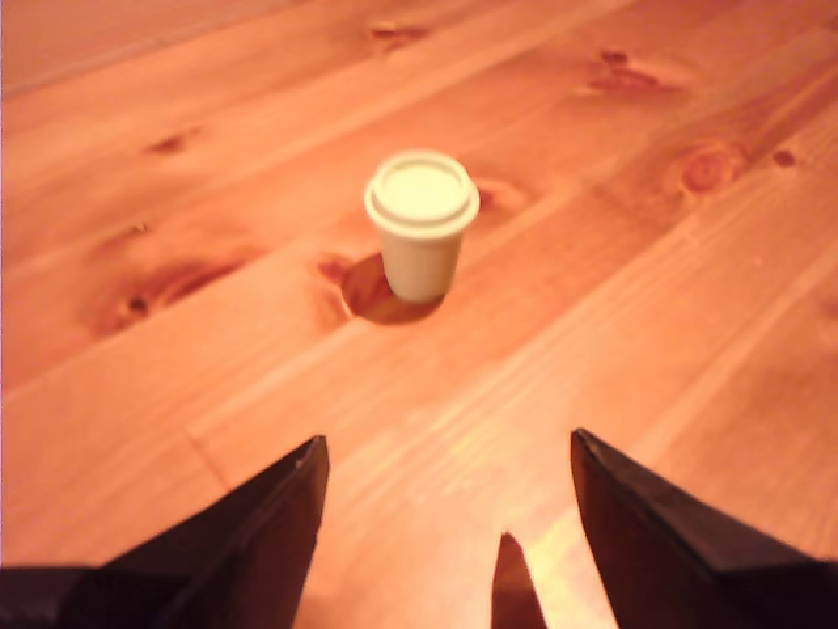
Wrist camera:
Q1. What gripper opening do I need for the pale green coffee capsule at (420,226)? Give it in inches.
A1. Approx. 1.3 inches

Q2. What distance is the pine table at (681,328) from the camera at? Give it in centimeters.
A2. Approx. 20.6 centimeters

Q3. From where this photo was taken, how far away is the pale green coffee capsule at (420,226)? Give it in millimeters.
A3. Approx. 179 millimeters

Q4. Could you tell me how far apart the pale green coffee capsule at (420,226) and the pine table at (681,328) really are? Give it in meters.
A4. Approx. 0.099 meters

